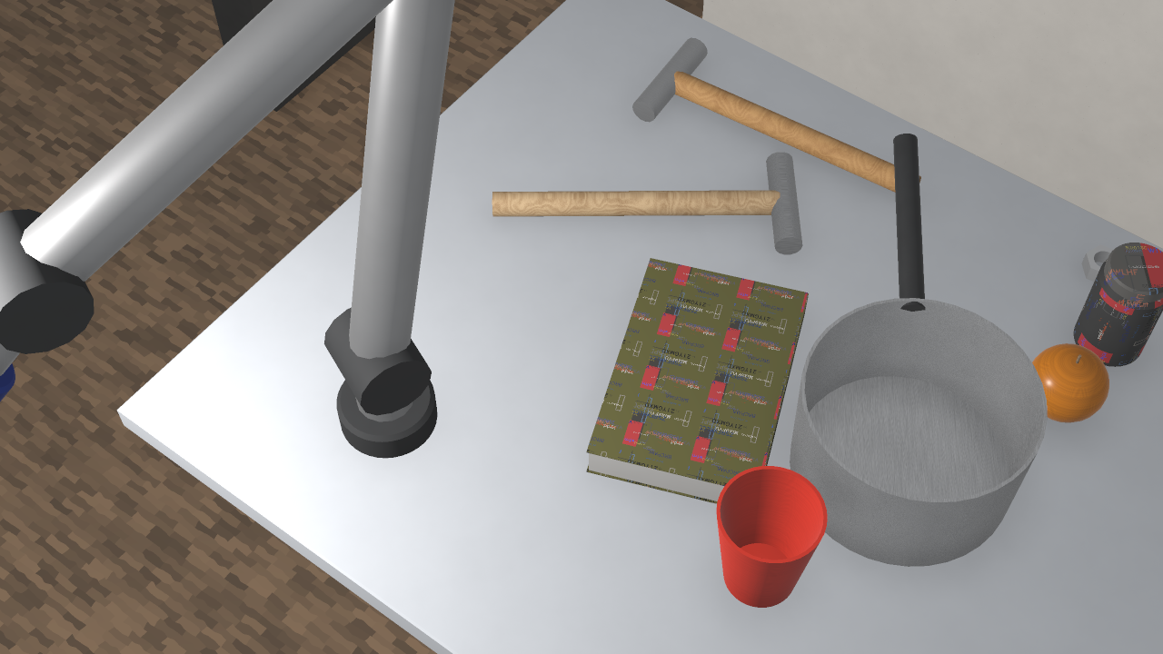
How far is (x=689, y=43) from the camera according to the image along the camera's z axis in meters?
1.628

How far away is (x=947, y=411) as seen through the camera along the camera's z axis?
1382 millimetres

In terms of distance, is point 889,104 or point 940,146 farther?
point 889,104

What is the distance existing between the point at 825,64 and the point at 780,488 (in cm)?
88.9

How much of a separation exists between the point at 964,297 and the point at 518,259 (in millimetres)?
428

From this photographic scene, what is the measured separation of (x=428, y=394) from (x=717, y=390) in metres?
0.255

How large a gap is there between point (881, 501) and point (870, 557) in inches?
3.75

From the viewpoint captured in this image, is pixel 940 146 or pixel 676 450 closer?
pixel 676 450

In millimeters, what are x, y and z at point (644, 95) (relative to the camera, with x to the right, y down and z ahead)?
(65, -238, 1584)

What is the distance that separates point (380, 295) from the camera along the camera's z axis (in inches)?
47.69

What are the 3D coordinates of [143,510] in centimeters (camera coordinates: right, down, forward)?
(-64.5, 27.1, 226.4)

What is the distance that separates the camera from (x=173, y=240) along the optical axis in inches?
100.92

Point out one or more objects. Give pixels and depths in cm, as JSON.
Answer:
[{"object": "hammer", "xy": [674, 203], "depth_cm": 150.3}]

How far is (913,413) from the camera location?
1.381 meters

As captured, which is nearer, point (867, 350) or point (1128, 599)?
point (1128, 599)

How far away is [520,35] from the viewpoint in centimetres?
284.6

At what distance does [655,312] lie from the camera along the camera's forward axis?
141.1cm

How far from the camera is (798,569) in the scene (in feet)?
3.973
